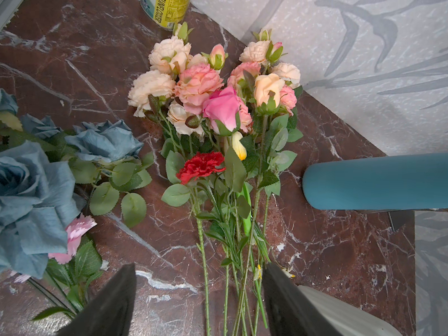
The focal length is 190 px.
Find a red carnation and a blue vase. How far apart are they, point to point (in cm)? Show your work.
Red carnation: pixel (201, 165), depth ≈ 25.0 cm
Blue vase: pixel (405, 182), depth ≈ 28.2 cm
Difference in the image plane ≈ 30.8 cm
Depth difference = 28.2 - 25.0 = 3.2 cm
Straight-line distance = √(difference in the image plane² + depth difference²) = √(30.8² + 3.2²) = 31.0 cm
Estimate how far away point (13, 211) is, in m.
0.129
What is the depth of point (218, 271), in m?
0.329
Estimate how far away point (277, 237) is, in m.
0.390
